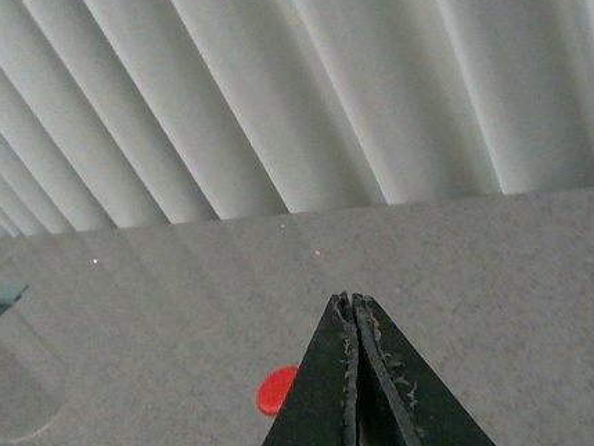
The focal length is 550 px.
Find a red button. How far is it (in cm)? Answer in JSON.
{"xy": [269, 399], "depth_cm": 36.2}
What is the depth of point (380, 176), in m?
0.639
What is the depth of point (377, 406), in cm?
7.7
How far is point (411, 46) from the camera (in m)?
0.558
